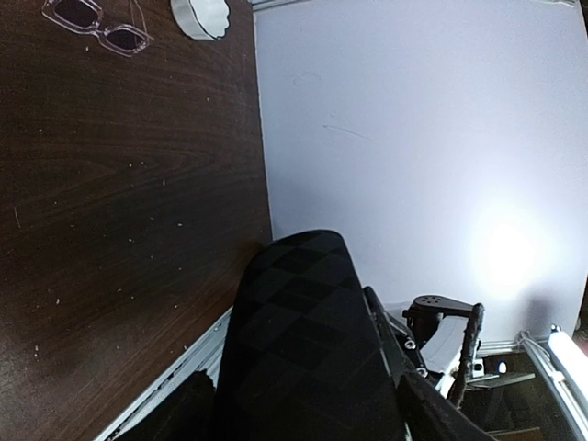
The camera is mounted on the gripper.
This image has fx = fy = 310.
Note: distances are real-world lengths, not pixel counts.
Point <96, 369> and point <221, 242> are 32.5 cm apart.
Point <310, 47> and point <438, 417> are 84.9 cm apart.
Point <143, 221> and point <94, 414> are 24.0 cm apart.
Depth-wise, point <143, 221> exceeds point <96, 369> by 9.6 cm.
